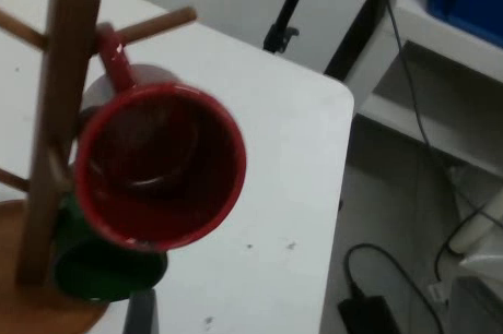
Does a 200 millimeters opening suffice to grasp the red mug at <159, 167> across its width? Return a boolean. True
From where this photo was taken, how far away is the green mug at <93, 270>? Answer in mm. 528 millimeters.
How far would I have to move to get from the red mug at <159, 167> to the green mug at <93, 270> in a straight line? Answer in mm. 117 millimeters.
